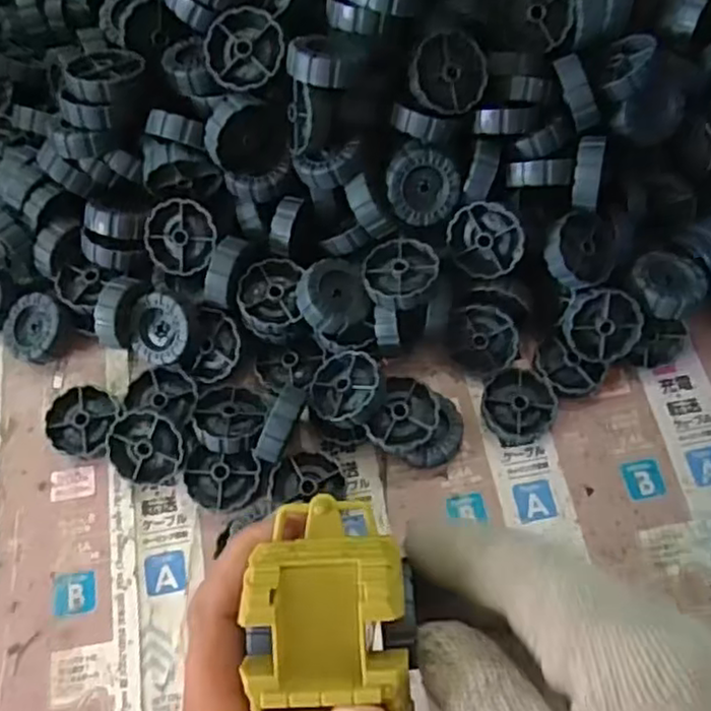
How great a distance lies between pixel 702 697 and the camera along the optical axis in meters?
0.19

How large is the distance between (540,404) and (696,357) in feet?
0.32

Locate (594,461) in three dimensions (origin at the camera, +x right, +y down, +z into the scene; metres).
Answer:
(0.127, 0.056, 0.368)

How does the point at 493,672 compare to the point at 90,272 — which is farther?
the point at 90,272

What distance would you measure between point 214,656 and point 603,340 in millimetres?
247

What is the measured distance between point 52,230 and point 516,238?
0.25 m

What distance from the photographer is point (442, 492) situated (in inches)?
14.21

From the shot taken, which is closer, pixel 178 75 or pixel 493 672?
pixel 493 672

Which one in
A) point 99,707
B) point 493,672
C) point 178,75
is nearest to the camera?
point 493,672

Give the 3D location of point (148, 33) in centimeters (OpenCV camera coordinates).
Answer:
(-11.0, -17.1, 36.8)

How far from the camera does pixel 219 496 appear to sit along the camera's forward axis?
0.35 meters

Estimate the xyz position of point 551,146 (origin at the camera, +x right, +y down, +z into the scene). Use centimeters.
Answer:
(10.2, -10.9, 36.2)

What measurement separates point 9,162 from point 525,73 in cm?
28.2

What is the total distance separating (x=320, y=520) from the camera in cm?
25.2

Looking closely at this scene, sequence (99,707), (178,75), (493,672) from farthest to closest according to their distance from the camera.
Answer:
(178,75) > (99,707) > (493,672)

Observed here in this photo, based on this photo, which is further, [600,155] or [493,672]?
[600,155]

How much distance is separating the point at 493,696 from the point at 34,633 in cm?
23.4

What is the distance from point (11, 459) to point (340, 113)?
0.25 meters

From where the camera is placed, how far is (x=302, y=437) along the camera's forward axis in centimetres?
37.4

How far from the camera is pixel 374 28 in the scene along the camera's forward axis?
338mm

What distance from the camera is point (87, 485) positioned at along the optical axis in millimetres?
364

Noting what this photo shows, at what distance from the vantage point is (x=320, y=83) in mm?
324

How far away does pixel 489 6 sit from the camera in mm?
354
